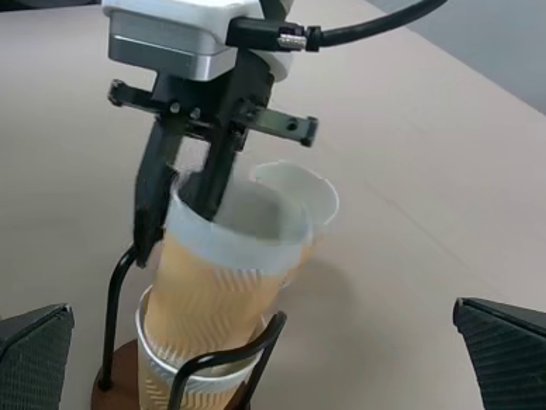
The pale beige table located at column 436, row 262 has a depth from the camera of 508 mm.
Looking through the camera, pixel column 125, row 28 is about 199 mm away.
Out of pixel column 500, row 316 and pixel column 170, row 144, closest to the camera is pixel column 500, row 316.
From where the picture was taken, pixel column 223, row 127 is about 266 mm away.
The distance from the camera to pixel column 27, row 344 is 77 mm.
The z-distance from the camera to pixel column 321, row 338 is 406 mm.
